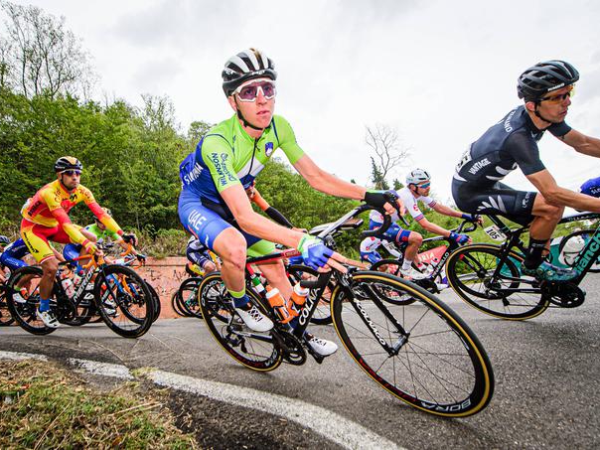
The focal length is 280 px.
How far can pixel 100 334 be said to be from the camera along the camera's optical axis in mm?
4028

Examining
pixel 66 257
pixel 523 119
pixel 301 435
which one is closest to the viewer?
pixel 301 435

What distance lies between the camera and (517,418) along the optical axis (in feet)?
5.02

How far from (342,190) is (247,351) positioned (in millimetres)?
1853

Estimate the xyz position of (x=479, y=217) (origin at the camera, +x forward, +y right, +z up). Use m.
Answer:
(4.67, 3.10, 0.14)

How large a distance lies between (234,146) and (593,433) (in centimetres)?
299

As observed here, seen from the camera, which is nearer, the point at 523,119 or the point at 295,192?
the point at 523,119

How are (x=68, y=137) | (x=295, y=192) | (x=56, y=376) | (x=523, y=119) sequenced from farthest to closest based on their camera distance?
(x=295, y=192) > (x=68, y=137) > (x=523, y=119) > (x=56, y=376)

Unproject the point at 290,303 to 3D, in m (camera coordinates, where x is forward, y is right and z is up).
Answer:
(2.30, -0.08, -0.65)

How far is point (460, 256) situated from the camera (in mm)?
3799

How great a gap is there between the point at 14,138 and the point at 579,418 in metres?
22.9

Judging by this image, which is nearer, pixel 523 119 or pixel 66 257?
pixel 523 119

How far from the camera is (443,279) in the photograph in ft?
18.0

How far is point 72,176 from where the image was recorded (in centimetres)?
473

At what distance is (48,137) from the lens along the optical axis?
13759mm

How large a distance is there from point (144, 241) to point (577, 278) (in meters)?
12.2

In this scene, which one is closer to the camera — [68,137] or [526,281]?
[526,281]

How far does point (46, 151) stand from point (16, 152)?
435cm

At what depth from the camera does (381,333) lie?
2120 mm

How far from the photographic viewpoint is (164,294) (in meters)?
8.64

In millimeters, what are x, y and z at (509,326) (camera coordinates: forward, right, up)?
(2895, 2242, -1085)

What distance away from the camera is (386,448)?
139cm

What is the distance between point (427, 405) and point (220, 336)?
6.39ft
